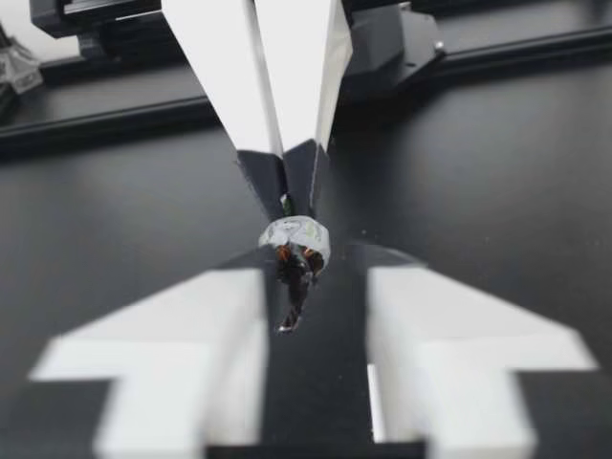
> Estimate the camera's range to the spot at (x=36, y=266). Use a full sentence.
The photo places the spot at (x=36, y=266) at a depth of 50cm.
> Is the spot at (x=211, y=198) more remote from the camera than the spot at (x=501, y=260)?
yes
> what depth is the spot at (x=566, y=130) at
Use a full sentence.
In camera coordinates, the spot at (x=566, y=130) has a depth of 50cm.
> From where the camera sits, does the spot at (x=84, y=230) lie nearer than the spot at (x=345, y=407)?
no
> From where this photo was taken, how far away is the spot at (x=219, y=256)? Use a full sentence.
The photo places the spot at (x=219, y=256) at a depth of 46cm.
